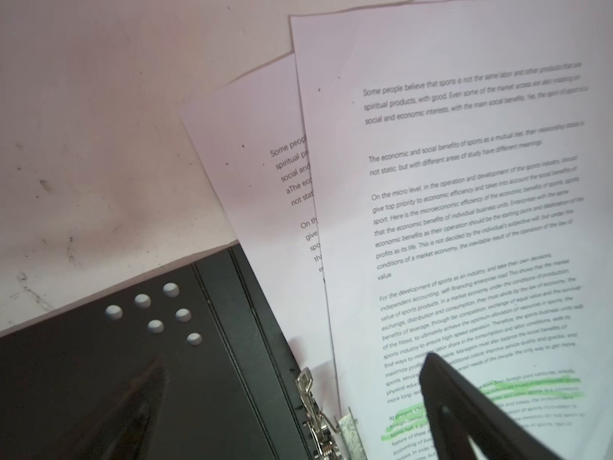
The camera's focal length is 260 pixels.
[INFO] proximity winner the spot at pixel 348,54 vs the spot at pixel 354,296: The spot at pixel 348,54
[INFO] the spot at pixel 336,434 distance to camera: 6.7 in
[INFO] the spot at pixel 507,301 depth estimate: 7.3 in
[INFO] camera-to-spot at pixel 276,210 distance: 5.3 in
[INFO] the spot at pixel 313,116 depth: 5.1 in
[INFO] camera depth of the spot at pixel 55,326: 4.7 in
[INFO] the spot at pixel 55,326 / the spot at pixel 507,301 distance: 10.6 in
